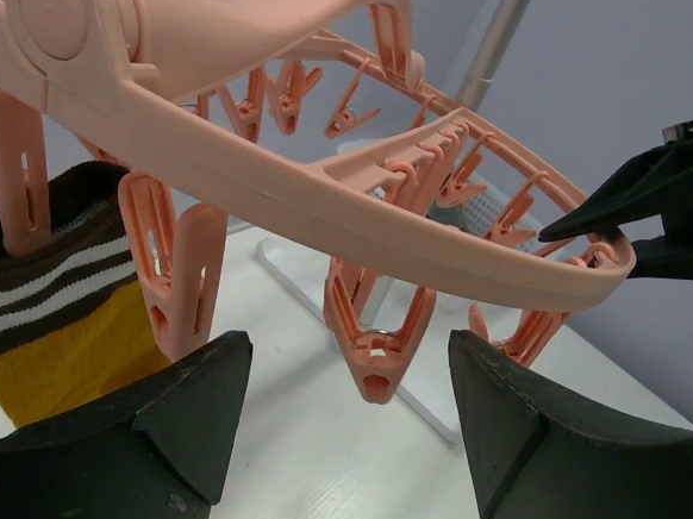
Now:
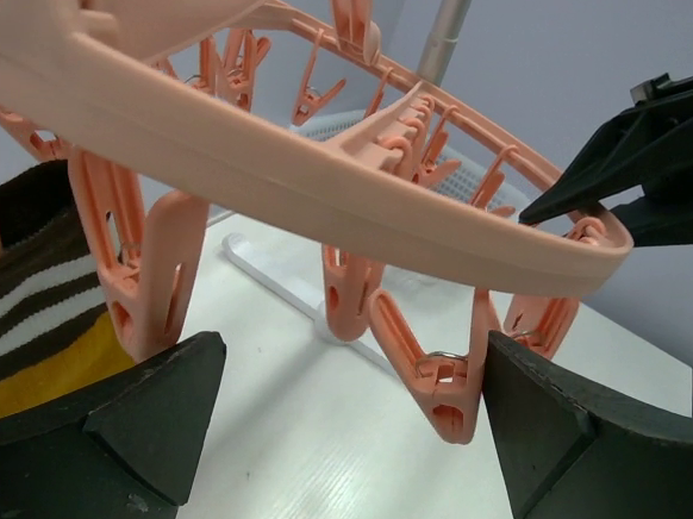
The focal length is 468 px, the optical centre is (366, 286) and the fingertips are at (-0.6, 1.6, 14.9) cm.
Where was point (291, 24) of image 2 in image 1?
[341, 54]
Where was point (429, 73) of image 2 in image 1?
[466, 101]
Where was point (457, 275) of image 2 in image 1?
[438, 284]
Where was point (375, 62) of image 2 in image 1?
[418, 90]
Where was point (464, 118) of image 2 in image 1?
[500, 144]
